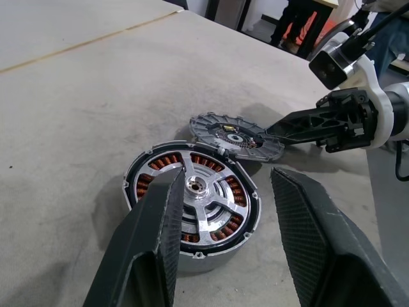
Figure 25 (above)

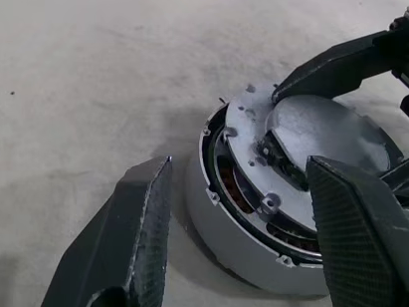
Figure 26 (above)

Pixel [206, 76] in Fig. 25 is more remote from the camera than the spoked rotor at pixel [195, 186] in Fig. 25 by 6.7 inches.
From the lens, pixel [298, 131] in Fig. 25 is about 9.4 inches away.
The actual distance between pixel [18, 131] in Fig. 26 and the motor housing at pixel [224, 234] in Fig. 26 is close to 3.8 inches.
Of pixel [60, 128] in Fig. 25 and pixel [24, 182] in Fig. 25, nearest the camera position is pixel [24, 182] in Fig. 25.
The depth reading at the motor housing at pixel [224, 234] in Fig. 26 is 5.4 inches.
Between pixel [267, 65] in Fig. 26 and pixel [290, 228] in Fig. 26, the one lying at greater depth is pixel [267, 65] in Fig. 26.
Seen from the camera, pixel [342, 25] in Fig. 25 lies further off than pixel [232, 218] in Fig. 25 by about 3.7 inches.
